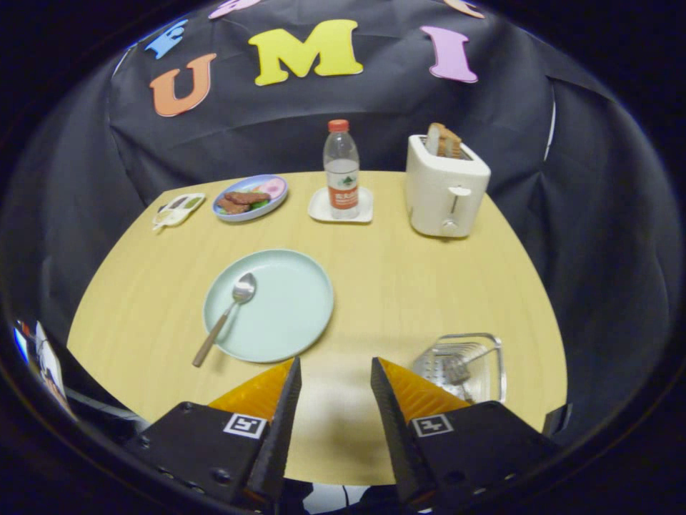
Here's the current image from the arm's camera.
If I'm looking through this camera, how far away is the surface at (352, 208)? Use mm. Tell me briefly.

Roughly 459 mm from the viewpoint.

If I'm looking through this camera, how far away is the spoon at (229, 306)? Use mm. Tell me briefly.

Roughly 317 mm from the viewpoint.

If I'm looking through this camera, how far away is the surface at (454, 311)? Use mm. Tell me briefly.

Roughly 308 mm from the viewpoint.

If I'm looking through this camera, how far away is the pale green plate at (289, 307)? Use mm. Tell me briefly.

Roughly 330 mm from the viewpoint.

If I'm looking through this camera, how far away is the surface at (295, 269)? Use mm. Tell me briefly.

Roughly 381 mm from the viewpoint.

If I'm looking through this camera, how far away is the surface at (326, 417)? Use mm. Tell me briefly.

Roughly 209 mm from the viewpoint.

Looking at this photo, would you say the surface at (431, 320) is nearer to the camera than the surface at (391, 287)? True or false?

true

